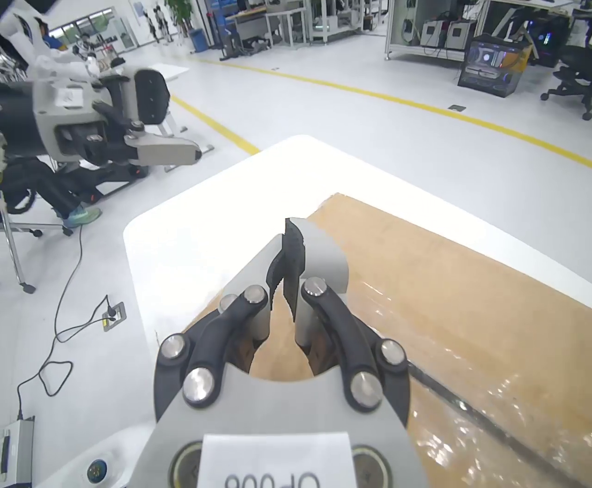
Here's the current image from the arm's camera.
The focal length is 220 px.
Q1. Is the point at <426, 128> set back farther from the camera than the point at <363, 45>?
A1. No.

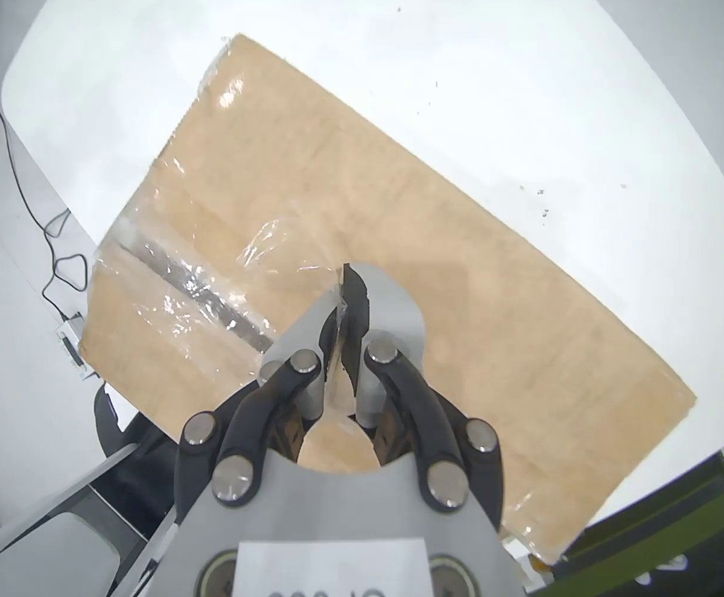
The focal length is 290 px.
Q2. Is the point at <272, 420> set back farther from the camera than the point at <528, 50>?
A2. No.

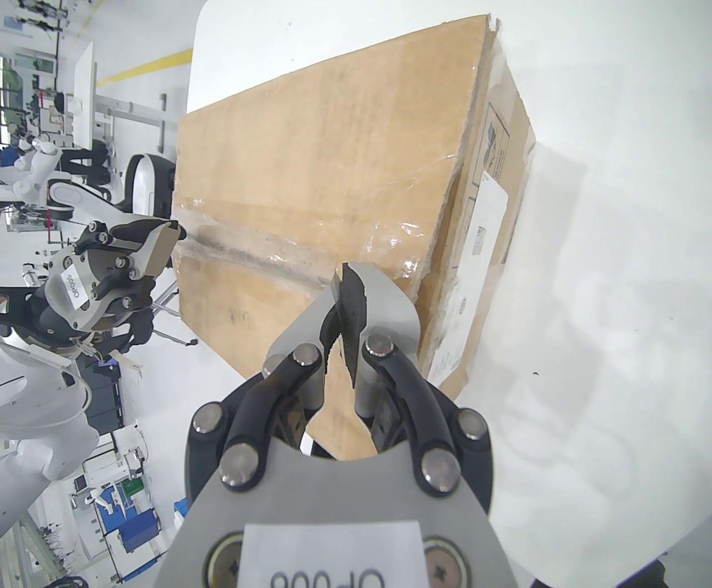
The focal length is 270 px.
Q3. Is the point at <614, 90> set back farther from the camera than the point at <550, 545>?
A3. No.

